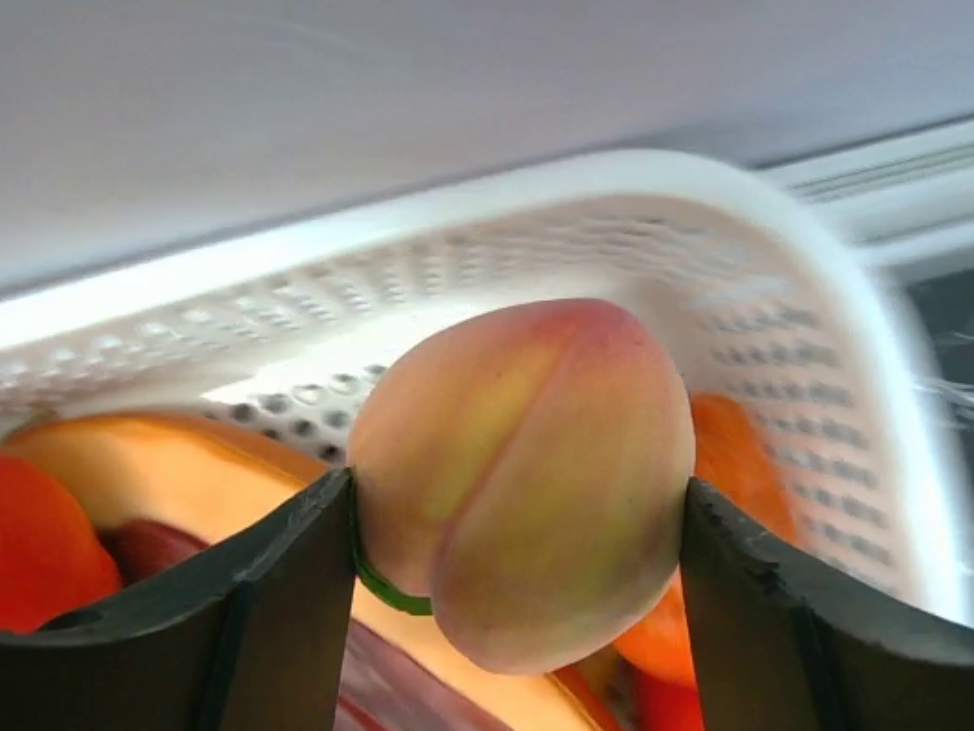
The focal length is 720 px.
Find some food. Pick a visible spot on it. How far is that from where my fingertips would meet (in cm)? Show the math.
Where the fingertips would meet: at (522, 502), depth ≈ 14.9 cm
Food: at (522, 447), depth ≈ 12.3 cm
Forward = object depth - fingertip depth = 12.3 - 14.9 = -2.6 cm
Right of the fingertips ≈ 0.0 cm
Down from the fingertips ≈ -1.3 cm
Distance = √(forward² + right² + down²) = √((-2.6)² + 0.0² + (-1.3)²) = 2.9 cm
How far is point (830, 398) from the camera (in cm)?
18.8
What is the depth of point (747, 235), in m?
0.167
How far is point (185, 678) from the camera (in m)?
0.067
